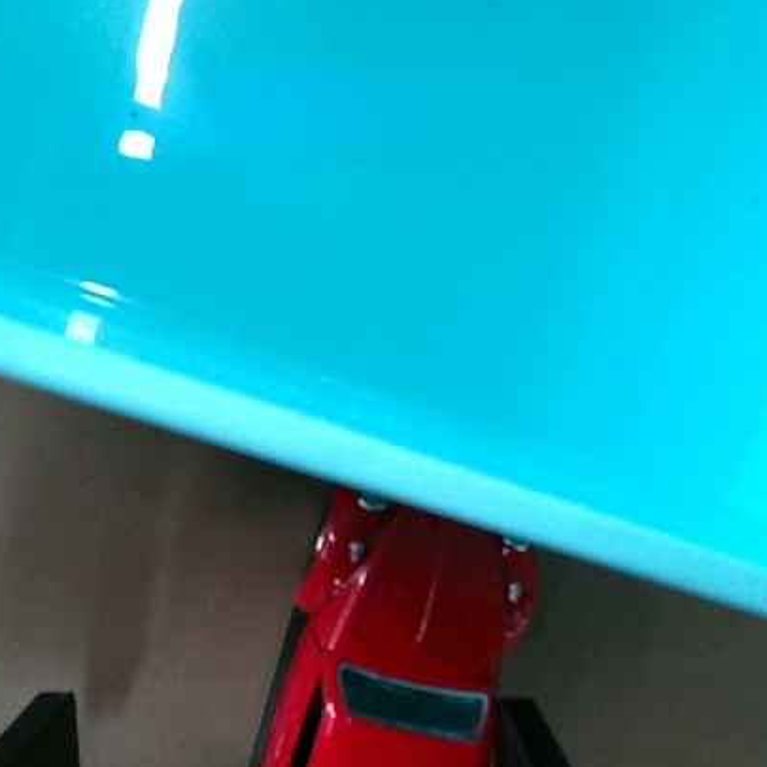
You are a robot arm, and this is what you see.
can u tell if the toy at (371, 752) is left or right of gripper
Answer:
right
